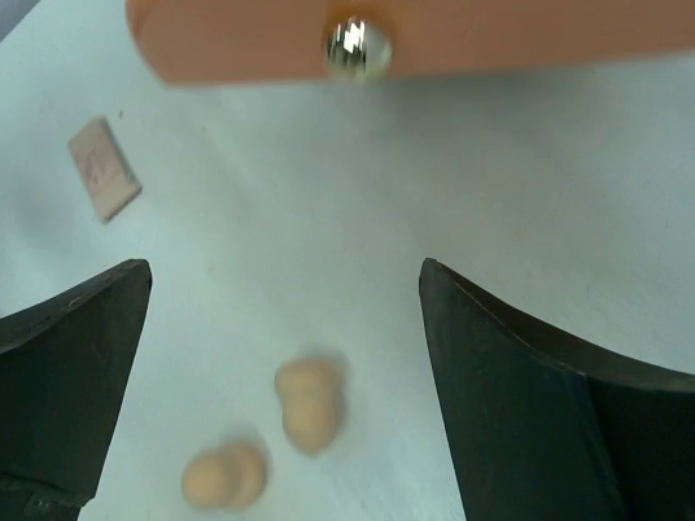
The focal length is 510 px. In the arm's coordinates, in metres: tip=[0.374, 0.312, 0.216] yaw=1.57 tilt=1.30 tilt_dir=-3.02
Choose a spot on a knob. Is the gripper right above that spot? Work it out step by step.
Knob: pixel (358, 48)
Where the gripper would land: (416, 354)
Error right in the image: about 0.030 m (measured parallel to the ground, though from here the point appears left of the landing spot)
Error up in the image: about 0.060 m
Image right, in the arm's axes = (cos(yaw), sin(yaw)) = (cos(1.57), sin(1.57)) = (0.001, 1.000)
Image up, in the arm's axes = (-sin(yaw), cos(yaw)) = (-1.000, 0.001)
Move = error right * image right + error up * image up = 0.030 * (0.001, 1.000) + 0.060 * (-1.000, 0.001) = (-0.060, 0.030) m
Goal = tip + move = (0.374, 0.312) + (-0.060, 0.030) = (0.314, 0.342) m
Length of the move = sqrt((-0.060)^2 + 0.030^2) = 0.067 m
Lined up (within 0.02 m)? 0.067 >= 0.02, so no
